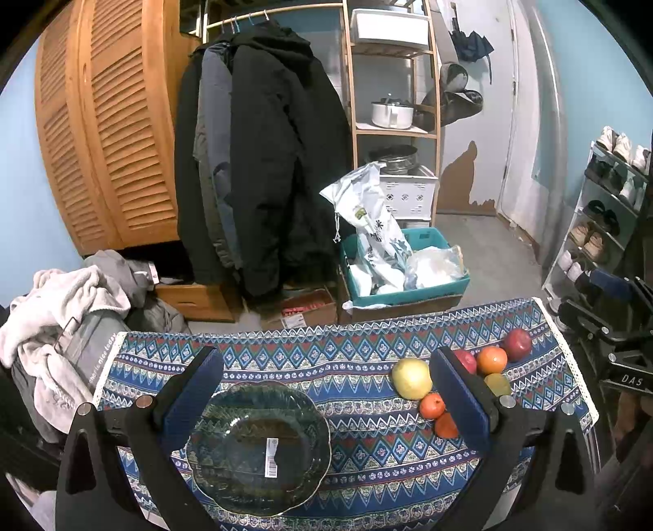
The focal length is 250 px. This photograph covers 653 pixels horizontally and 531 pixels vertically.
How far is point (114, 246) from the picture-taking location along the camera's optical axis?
28.57 inches

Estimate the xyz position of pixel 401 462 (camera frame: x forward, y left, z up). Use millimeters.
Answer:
(302, -122, -295)

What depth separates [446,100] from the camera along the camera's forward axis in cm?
62.9

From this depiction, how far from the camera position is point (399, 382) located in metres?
0.381

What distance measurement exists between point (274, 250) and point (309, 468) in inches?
20.72

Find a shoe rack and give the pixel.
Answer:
[604, 213]

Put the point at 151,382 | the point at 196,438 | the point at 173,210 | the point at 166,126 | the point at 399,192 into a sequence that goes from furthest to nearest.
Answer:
1. the point at 399,192
2. the point at 173,210
3. the point at 166,126
4. the point at 151,382
5. the point at 196,438

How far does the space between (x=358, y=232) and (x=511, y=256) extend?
1.260 m

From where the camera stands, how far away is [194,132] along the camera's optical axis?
0.492 meters

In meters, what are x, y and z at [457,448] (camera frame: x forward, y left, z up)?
(0.305, -0.225, -0.294)

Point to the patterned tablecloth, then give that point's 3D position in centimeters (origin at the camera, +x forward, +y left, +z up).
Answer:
[351,360], at (44.7, -5.0, -15.7)

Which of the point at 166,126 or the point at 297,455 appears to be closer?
the point at 297,455

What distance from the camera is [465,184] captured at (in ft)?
4.998

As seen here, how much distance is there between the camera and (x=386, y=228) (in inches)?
28.67

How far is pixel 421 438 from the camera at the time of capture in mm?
333

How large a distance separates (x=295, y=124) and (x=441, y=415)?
689mm

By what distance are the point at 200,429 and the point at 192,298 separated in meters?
0.667

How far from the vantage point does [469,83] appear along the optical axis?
3.429 ft

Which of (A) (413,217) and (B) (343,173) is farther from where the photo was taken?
(A) (413,217)

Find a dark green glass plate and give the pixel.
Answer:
(229, 482)

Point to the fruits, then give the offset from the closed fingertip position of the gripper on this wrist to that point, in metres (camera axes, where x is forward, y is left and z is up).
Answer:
(412, 378), offset (0.241, -0.145, -0.135)
